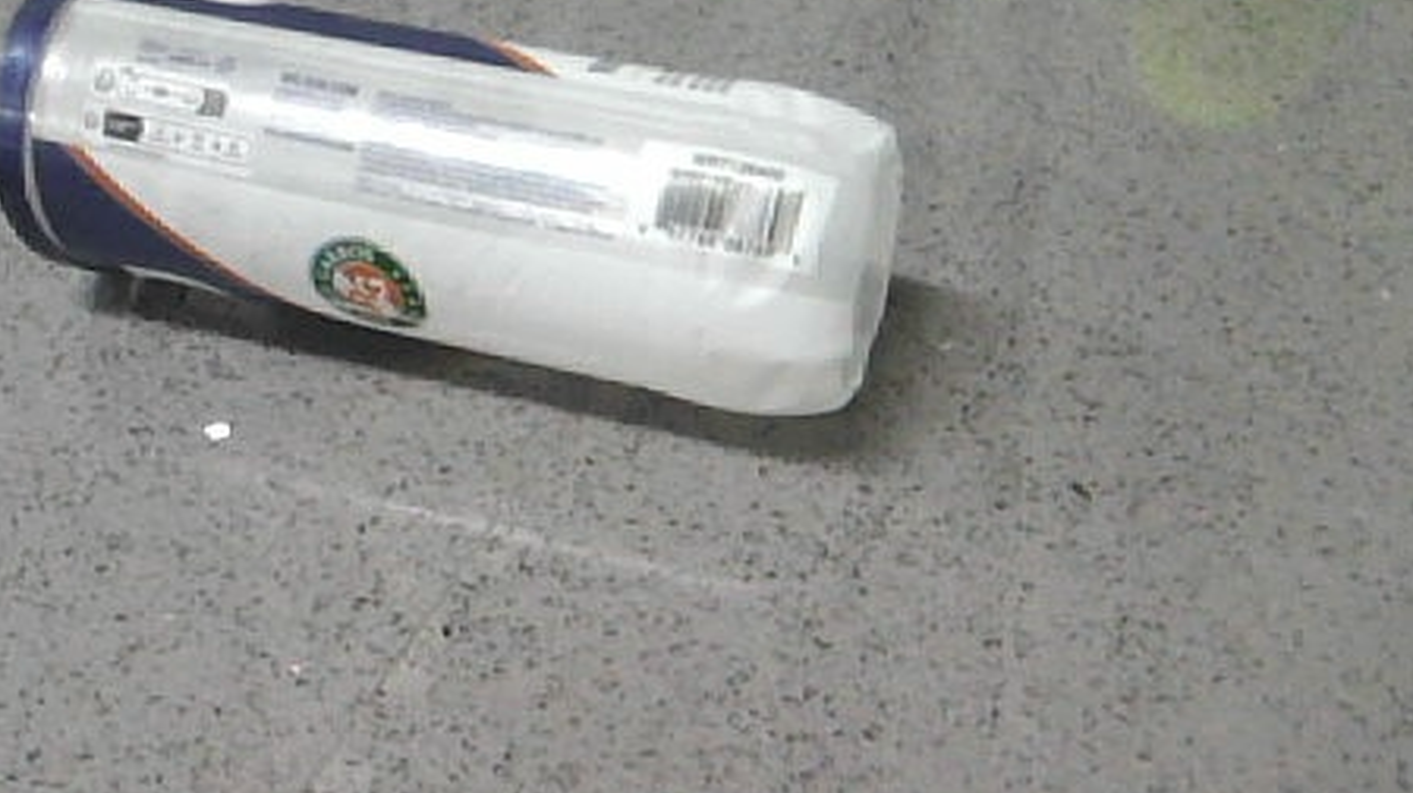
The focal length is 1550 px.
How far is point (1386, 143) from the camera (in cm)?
45.2
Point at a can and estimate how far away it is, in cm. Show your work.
Pixel: (618, 221)
Edge pixels: (407, 331), (472, 40)
Apparent span = √((472 - 407)² + (331 - 40)²) = 298 px
Actual span ≈ 7.0 cm
Depth = focal length · actual span / apparent span = 1550 · 7.0 / 298 = 36.4 cm
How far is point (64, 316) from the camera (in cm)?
42.1
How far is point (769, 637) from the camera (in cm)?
34.3
